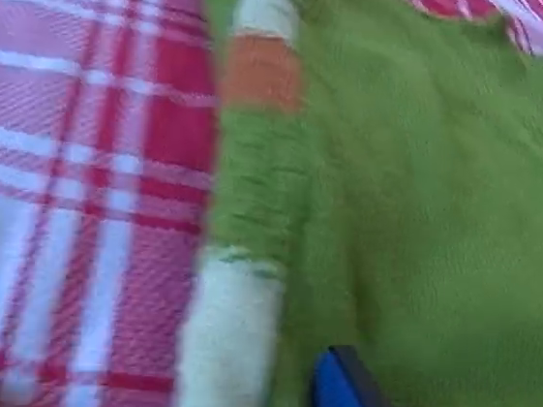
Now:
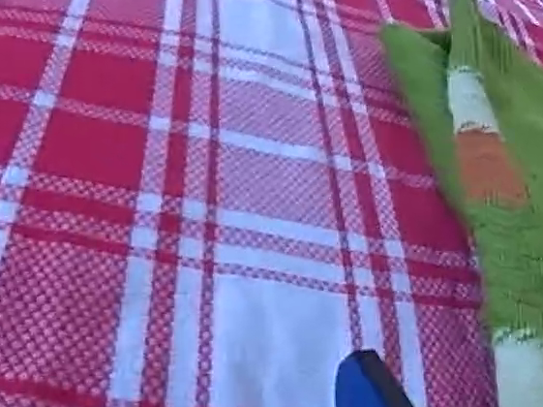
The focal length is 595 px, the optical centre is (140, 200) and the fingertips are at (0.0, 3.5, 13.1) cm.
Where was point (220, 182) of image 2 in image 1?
out of view
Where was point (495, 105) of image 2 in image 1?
[304, 19]
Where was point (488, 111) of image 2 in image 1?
[286, 21]
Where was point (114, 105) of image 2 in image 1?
out of view
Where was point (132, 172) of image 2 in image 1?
out of view
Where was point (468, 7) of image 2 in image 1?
out of view
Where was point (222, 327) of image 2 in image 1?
out of view
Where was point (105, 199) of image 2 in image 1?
out of view
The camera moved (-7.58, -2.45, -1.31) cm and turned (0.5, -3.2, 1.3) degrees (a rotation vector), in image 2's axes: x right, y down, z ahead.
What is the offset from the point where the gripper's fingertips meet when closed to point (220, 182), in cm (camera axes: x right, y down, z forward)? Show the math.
Same point in image 1: out of view, so can't triangulate
Depth by eye ≈ 18.2 cm
Right of the camera = (x − centre x) × depth ÷ focal length = (220 − 140) × 18.2 ÷ 595 = 2.4 cm
Down from the camera = (y − centre y) × depth ÷ focal length = (182 − 200) × 18.2 ÷ 595 = -0.6 cm
Offset = (right, down, depth) − fingertips = (2.4, -0.6, 18.2) − (0.0, 3.5, 13.1) = (2.4, -4.1, 5.1) cm
Between the fingers? no
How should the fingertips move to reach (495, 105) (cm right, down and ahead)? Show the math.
Same point in image 1: (304, 19)
Lens distortion: too large to triangulate
Depth by eye ≈ 21.6 cm
Right of the camera ≈ 14.9 cm
Down from the camera ≈ -4.0 cm
Offset = (right, down, depth) − fingertips = (14.9, -4.0, 21.6) − (0.0, 3.5, 13.1) = (14.9, -7.5, 8.5) cm
Between the fingers? no
